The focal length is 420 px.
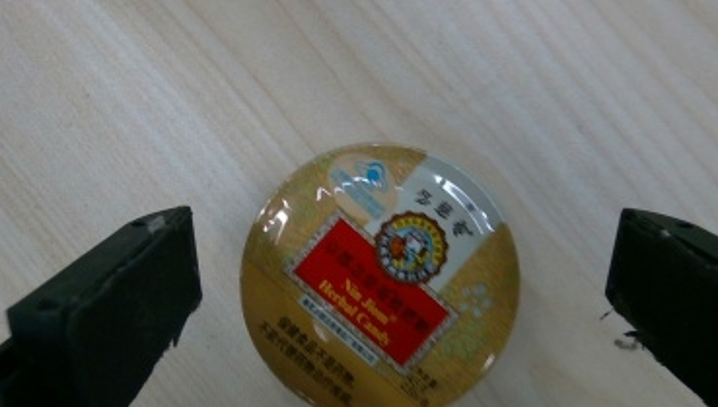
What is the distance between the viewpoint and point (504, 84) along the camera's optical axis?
125 mm

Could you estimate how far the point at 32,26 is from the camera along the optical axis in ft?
0.403

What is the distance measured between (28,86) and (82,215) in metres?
0.041

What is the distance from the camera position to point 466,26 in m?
0.124

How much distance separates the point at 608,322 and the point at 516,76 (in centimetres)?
7.9

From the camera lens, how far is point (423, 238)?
10.0cm

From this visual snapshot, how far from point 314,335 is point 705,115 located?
132 millimetres

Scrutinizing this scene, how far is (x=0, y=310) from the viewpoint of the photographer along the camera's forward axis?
0.413 feet

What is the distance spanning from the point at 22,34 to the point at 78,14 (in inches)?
0.68

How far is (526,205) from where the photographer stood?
0.126m

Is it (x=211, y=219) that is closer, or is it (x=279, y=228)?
(x=279, y=228)

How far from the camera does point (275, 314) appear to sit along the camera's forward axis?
0.102 metres

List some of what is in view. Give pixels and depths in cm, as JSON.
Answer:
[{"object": "table", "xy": [555, 69], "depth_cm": 12.5}, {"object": "tin", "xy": [378, 277], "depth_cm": 10.1}]

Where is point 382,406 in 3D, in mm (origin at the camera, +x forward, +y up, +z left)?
(103, -49, -6)

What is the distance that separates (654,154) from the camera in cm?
12.6

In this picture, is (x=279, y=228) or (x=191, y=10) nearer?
(x=279, y=228)

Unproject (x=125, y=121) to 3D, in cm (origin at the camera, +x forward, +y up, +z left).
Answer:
(12.4, 2.4, 6.8)
